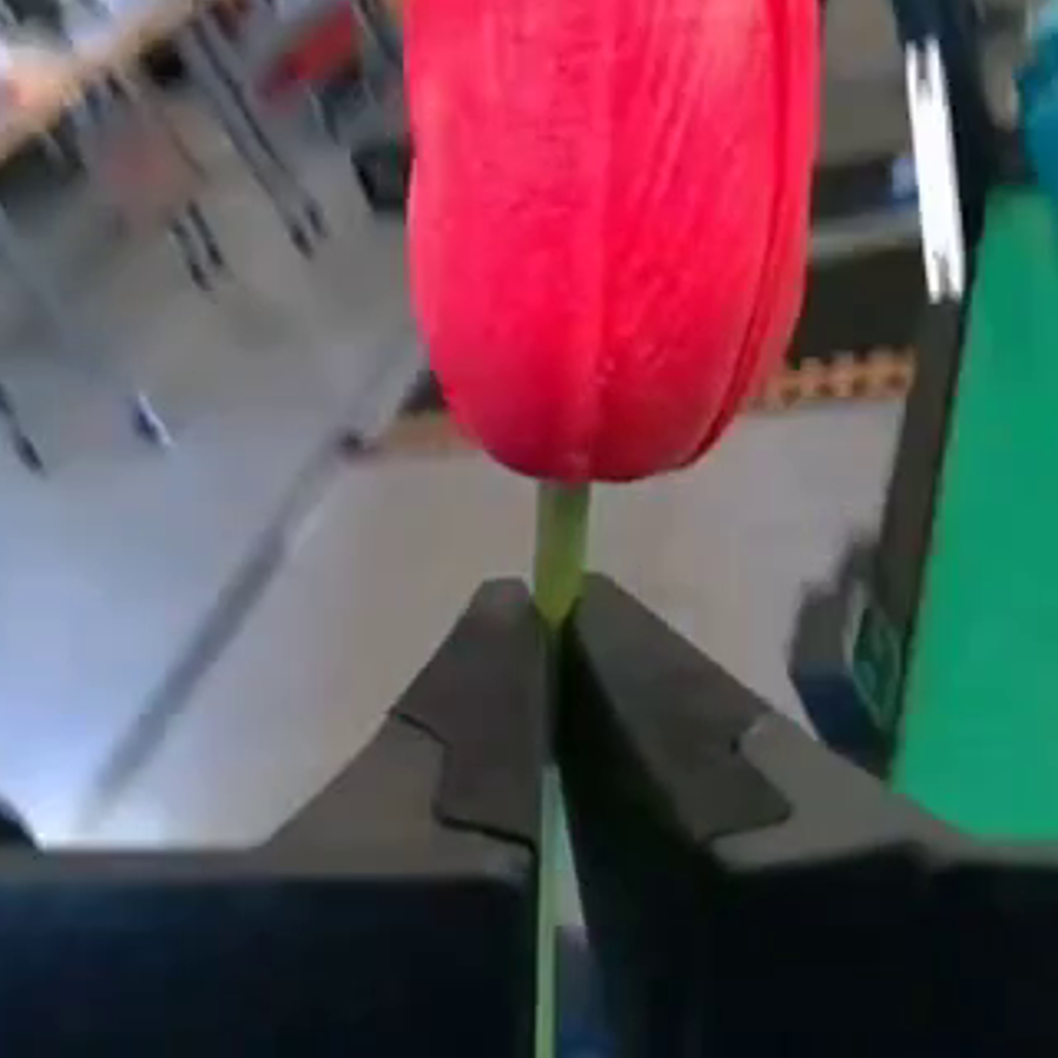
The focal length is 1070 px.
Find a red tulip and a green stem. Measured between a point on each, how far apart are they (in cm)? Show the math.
Red tulip: at (616, 1), depth ≈ 7.7 cm
Green stem: at (567, 497), depth ≈ 9.6 cm
Gap across the image ≈ 3.7 cm
Depth gap = 9.6 - 7.7 = 1.9 cm
Distance = √(gap across the image² + depth gap²) = √(3.7² + 1.9²) = 4.2 cm
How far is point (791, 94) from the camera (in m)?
0.083
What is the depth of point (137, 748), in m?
2.258
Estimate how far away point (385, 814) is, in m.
0.061
